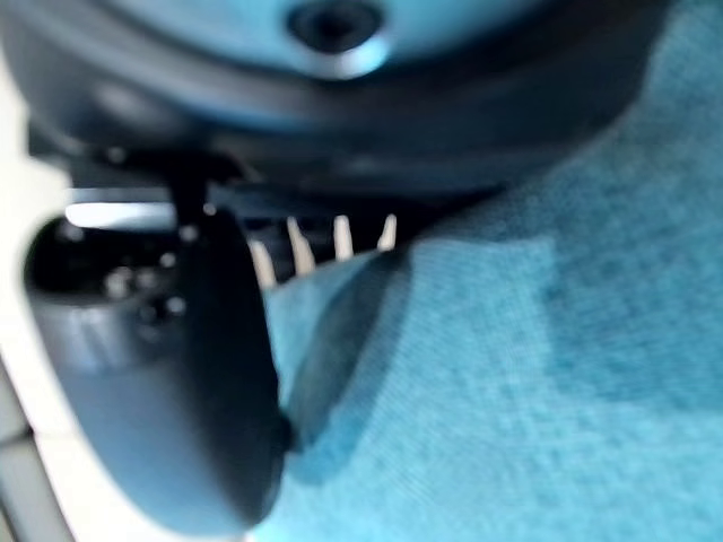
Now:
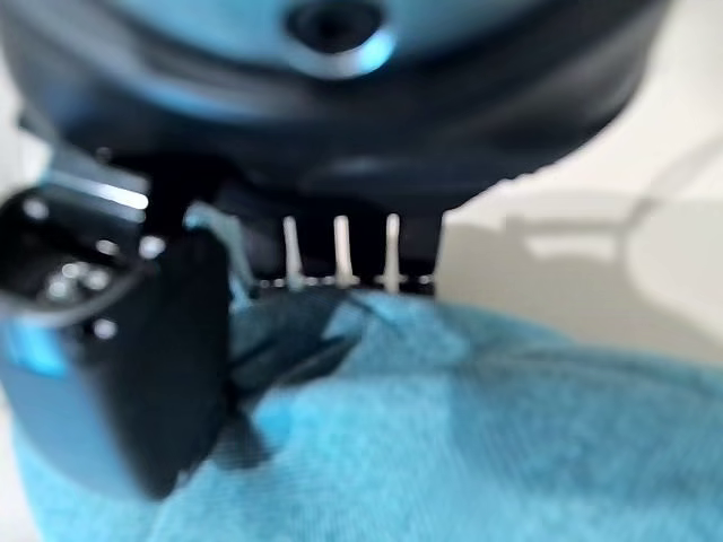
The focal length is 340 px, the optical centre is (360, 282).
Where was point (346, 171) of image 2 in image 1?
on the gripper
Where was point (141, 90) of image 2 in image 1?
moved
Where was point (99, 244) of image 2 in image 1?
moved
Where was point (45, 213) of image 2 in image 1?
moved
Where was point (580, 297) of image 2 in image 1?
out of view
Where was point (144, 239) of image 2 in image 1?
moved
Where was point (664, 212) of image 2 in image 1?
out of view
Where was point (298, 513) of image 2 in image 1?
out of view
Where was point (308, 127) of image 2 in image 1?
on the gripper
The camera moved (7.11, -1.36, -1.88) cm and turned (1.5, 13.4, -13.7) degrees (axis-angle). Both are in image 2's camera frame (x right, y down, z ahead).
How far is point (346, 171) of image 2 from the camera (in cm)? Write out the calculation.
In image 1: it moves with the camera, so can't triangulate
Depth by eye ≈ 6.0 cm
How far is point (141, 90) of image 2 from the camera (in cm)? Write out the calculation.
In image 1: it moved, so can't triangulate
Depth by eye ≈ 4.2 cm
